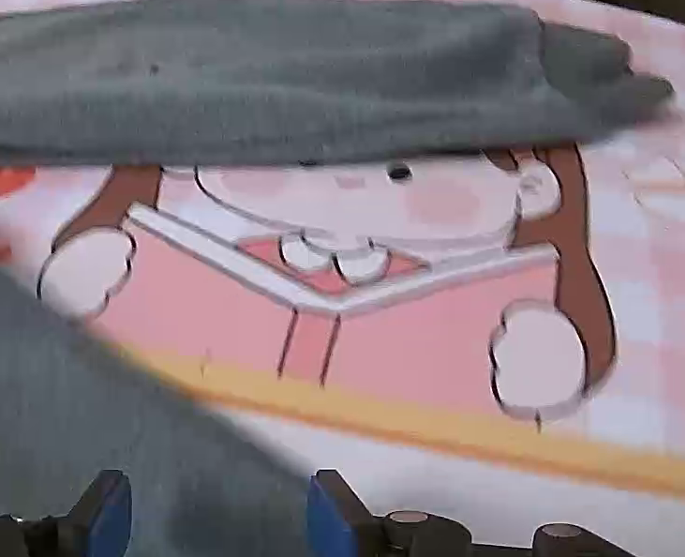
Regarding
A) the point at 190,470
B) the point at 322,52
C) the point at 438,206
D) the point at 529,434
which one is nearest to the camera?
the point at 190,470

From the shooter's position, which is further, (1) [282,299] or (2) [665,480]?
(1) [282,299]

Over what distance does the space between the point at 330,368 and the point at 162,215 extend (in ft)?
0.314

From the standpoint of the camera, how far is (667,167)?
293 millimetres

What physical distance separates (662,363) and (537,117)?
12.3 centimetres

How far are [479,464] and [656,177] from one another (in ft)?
0.551

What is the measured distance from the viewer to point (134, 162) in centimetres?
28.2

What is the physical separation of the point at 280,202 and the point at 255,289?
0.045m

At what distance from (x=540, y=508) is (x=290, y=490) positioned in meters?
0.070

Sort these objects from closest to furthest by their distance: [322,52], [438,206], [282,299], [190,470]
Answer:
[190,470], [282,299], [438,206], [322,52]

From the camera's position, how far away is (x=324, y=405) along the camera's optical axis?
0.206 metres

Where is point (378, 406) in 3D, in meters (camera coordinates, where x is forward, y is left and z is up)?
(0.206, -0.011, -0.038)

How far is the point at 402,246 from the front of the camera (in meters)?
0.252

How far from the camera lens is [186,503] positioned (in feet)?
0.566

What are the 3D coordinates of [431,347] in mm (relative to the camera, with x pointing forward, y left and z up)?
(221, -29, -21)

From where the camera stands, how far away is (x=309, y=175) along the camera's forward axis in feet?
0.914

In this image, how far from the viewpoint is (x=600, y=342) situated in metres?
0.224

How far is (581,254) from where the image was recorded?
0.827 ft

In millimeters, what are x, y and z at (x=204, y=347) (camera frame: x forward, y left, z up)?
(218, 43, -22)

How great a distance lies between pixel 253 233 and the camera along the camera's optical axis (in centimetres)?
25.4

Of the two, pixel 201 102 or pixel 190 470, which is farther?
pixel 201 102

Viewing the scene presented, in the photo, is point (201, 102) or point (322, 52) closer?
point (201, 102)

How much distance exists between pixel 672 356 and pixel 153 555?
6.95 inches
